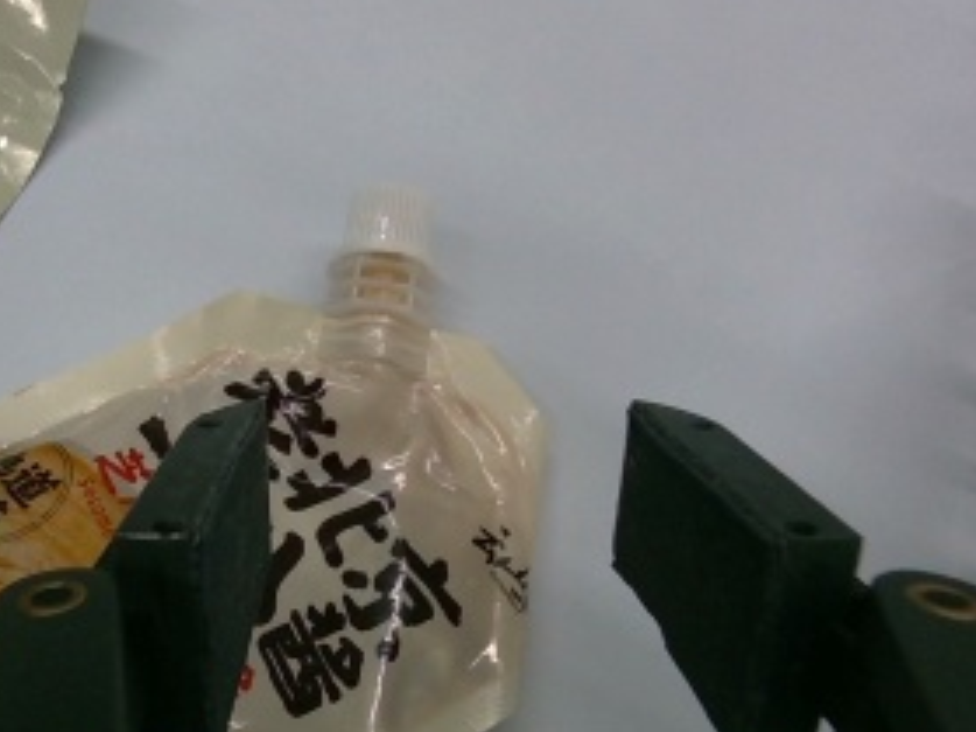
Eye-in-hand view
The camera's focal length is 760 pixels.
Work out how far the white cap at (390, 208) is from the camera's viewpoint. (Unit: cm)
17.7
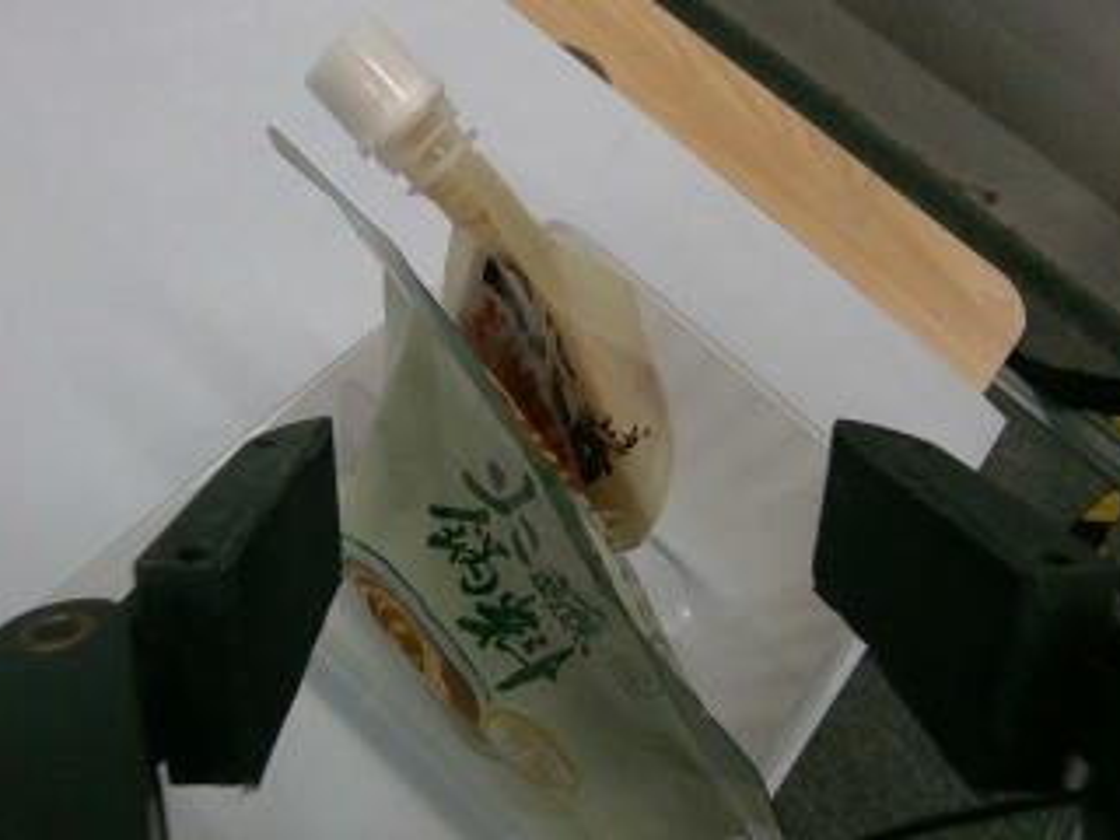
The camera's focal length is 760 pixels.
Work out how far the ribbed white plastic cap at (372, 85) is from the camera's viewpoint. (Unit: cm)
12.4
